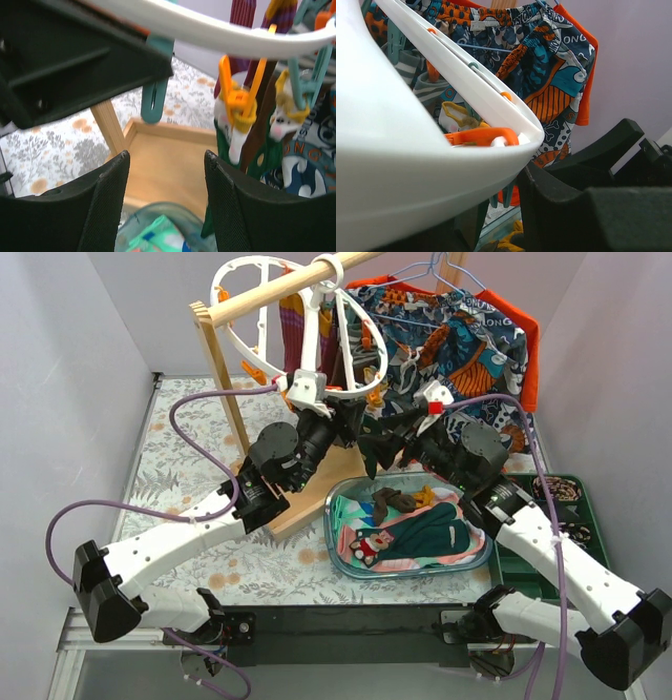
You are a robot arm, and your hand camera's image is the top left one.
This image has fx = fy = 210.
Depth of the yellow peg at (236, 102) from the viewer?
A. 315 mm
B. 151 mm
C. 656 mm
B.
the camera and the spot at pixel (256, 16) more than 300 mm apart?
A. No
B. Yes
B.
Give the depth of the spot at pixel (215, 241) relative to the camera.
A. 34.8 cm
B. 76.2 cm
A.
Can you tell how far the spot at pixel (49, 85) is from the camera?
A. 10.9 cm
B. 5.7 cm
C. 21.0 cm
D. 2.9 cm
A.
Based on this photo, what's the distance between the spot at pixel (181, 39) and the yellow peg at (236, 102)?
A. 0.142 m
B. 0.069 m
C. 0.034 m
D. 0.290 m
B.
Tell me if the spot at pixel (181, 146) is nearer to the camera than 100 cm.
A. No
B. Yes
B.
